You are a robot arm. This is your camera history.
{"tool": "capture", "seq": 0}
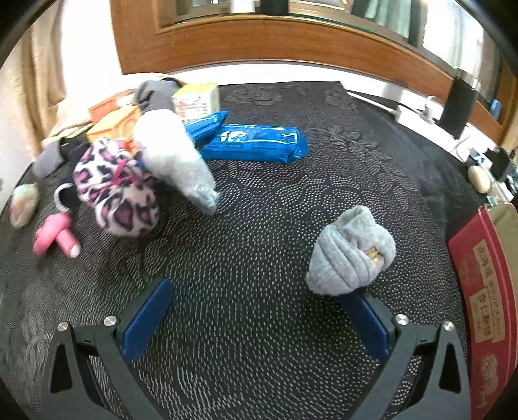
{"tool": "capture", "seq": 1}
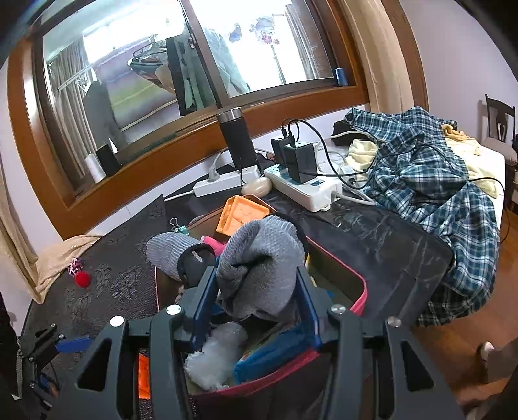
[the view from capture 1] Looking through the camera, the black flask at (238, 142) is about 49.1 cm away.
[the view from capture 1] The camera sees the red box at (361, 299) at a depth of 12.7 cm.
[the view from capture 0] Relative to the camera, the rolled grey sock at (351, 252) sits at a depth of 8.3 cm.
